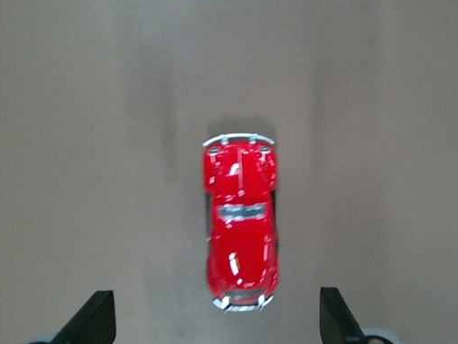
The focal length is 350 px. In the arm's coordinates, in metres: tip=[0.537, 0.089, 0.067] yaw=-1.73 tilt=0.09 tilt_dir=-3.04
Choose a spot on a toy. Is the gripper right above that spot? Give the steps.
Toy: at (241, 225)
Going straight down, the gripper lands at: (221, 258)
Offset right in the picture ≈ 0.012 m
Offset up in the picture ≈ 0.020 m
Picture right, in the arm's axes = (cos(yaw), sin(yaw)) = (cos(-1.73), sin(-1.73)) = (-0.159, -0.987)
Picture up, in the arm's axes = (-sin(yaw), cos(yaw)) = (0.987, -0.159)
Move = offset right × picture right + offset up × picture up = 0.012 × (-0.159, -0.987) + 0.020 × (0.987, -0.159) = (0.018, -0.015) m
New position = tip + move = (0.537, 0.089) + (0.018, -0.015) = (0.555, 0.074) m
Length of the move = √(0.018² + (-0.015)²) = 0.023 m
Lined up (within 0.02 m)? 0.023 ≥ 0.02, so no
